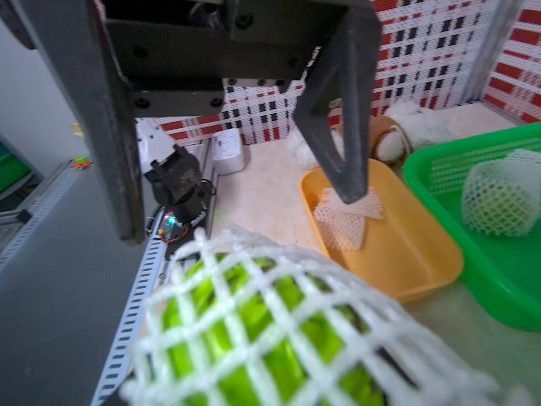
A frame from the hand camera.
Prompt: How far off is the orange tray near (388, 246) from whoever took this picture?
Response: 38.0 cm or so.

Prompt: How do the spot at (412, 108) and the spot at (357, 224) compare, which is closer to the camera?
Response: The spot at (357, 224).

Prompt: Length of the straight line joining the spot at (67, 97) and the orange tray near (388, 246)?
Response: About 41.4 cm apart.

Prompt: Check if the spot at (67, 97) is closer to camera than the spot at (33, 383). (yes/no)
Response: Yes

